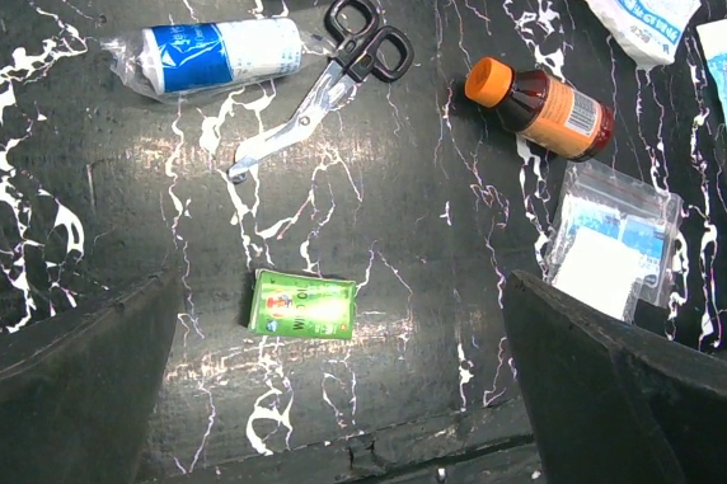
**Question:** Is the green packet positioned on the right or on the left of the amber bottle, as seen in the image?
**Answer:** left

**Question:** i want the amber bottle at [544, 111] where the blue roll at [214, 51] is. how far left/right, up/down and forward/back in camera terms? (in millimeters) A rough figure will do.
**Answer:** left 194, up 18, back 66

**Question:** Can you confirm whether the amber bottle is narrower than 90 mm? Return a boolean.
**Answer:** true

**Question:** Down or up: in the picture, where is the amber bottle compared with the green packet?
**Answer:** up

**Question:** width of the green packet more than 20 mm? Return a boolean.
**Answer:** true

